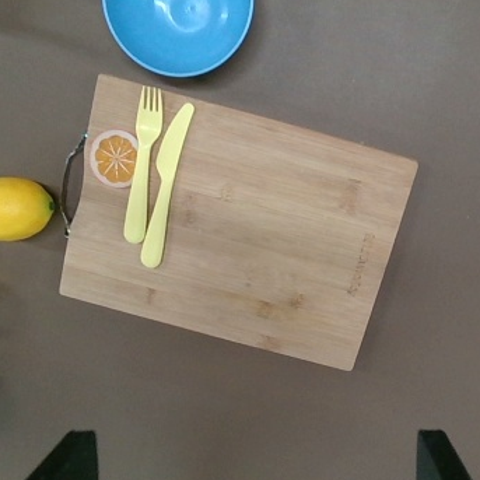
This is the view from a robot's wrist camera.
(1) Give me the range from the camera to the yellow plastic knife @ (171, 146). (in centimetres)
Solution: 54.1 centimetres
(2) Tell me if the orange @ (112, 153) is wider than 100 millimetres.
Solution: no
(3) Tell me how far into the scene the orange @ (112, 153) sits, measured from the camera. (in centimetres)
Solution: 54.3 centimetres
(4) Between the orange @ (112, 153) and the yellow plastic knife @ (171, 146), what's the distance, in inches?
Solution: 2.4 inches
